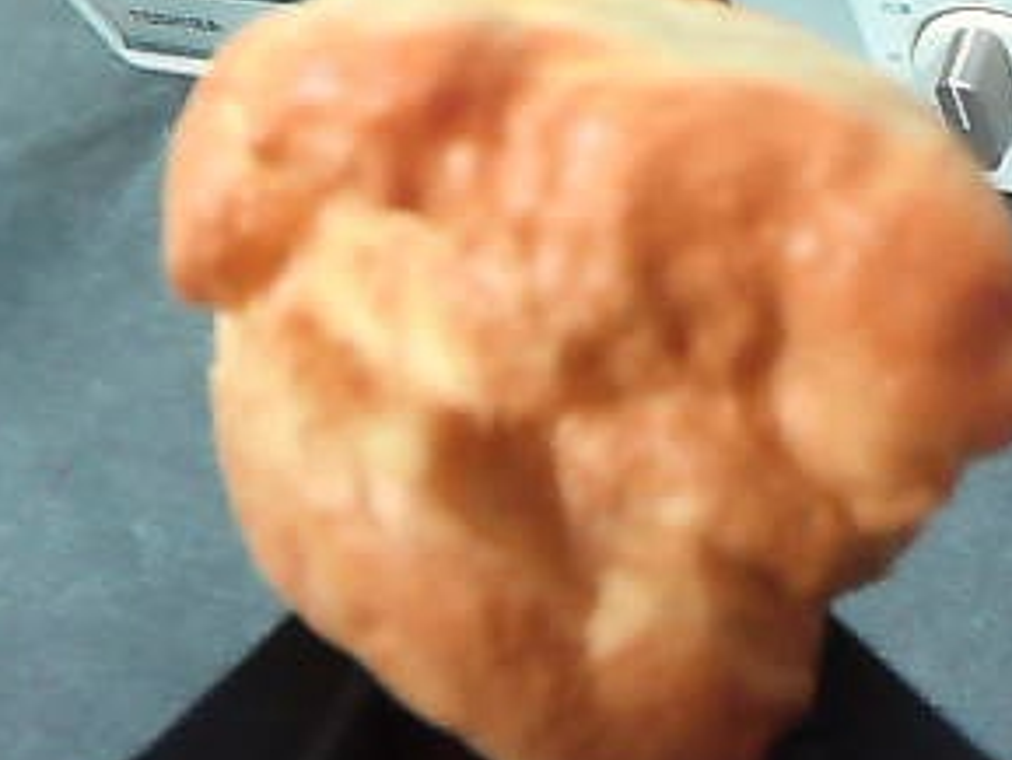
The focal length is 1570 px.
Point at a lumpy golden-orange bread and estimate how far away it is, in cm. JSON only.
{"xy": [611, 401], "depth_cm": 8.1}
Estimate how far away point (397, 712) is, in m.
0.101
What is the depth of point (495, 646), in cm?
7.8
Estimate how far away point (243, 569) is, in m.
0.456
